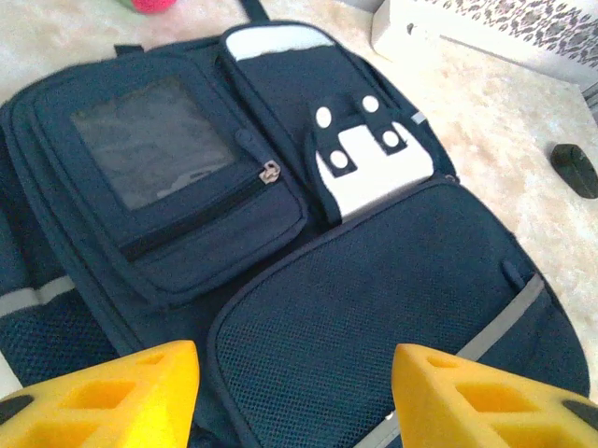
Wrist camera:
pixel (577, 97) camera depth = 69.6 centimetres
pixel (334, 371)/pixel (564, 24) farther from lens = Pixel (564, 24)
pixel (131, 197) depth (from camera) = 21.2 centimetres
pixel (557, 413) or pixel (228, 298) farther away = Pixel (228, 298)
